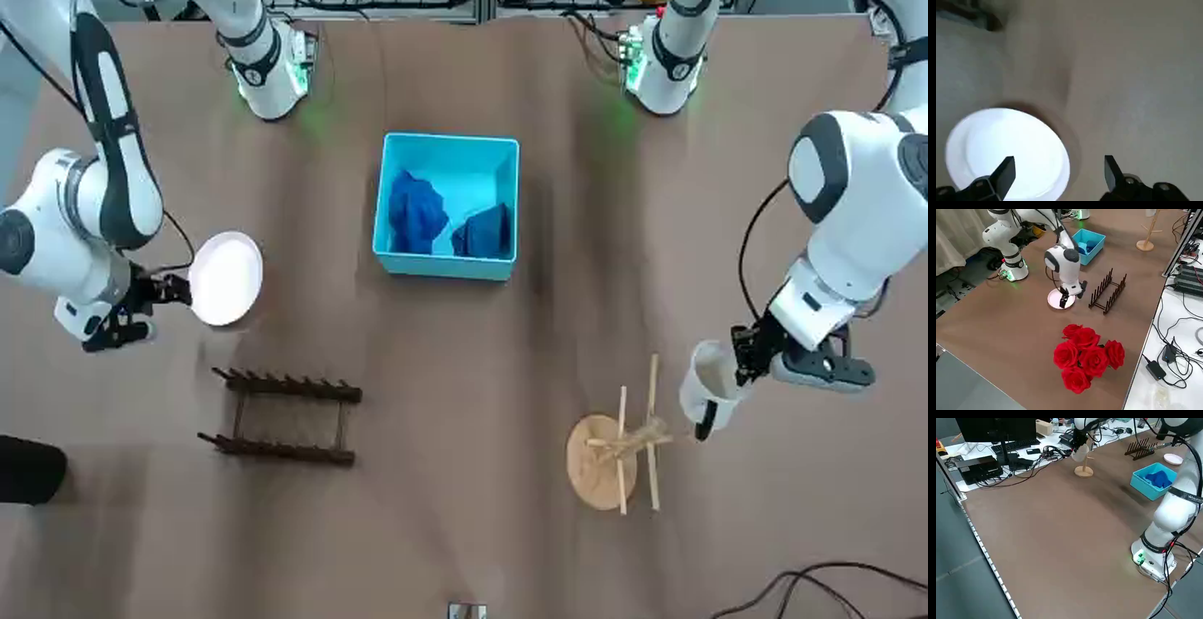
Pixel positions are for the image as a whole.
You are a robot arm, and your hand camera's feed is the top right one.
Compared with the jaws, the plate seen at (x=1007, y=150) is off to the left.
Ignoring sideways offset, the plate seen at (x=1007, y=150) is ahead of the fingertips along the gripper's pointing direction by 3.7 in.
